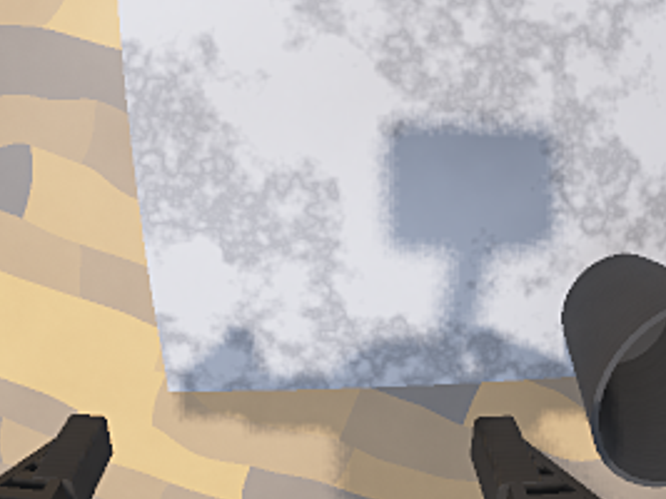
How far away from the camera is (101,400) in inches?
13.09

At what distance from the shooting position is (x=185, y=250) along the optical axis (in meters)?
0.304

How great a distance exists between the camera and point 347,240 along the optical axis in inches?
11.84

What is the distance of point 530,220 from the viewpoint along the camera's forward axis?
0.295 meters

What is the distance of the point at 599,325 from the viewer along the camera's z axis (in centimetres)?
24.7

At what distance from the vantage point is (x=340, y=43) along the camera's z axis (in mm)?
273

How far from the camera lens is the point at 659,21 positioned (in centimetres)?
26.3

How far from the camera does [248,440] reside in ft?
1.105

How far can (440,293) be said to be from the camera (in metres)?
0.307

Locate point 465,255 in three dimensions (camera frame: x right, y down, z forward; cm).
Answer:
(6.1, 0.3, 30.1)
